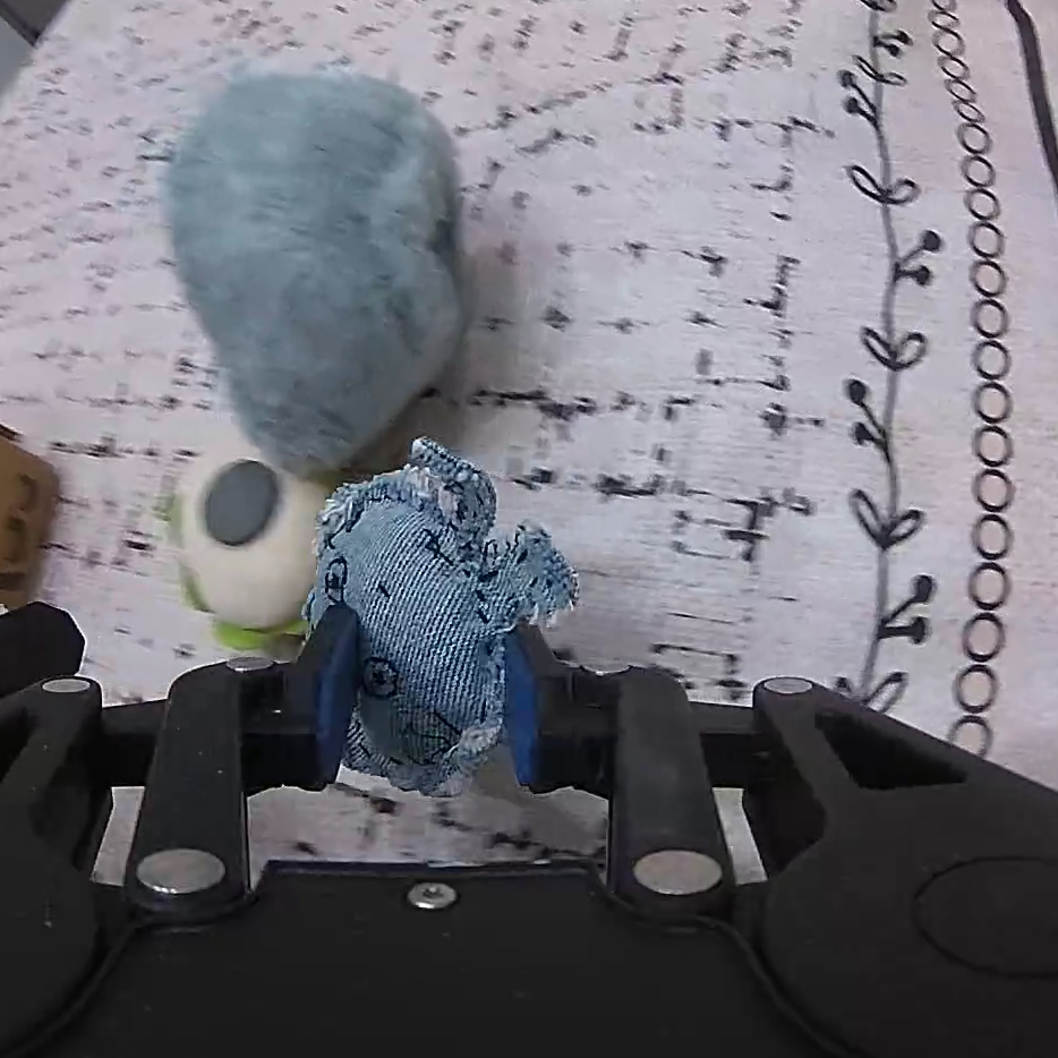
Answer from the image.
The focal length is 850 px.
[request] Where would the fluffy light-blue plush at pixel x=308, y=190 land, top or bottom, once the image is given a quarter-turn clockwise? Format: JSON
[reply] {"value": "top"}
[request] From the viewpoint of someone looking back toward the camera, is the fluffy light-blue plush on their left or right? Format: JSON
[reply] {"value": "right"}
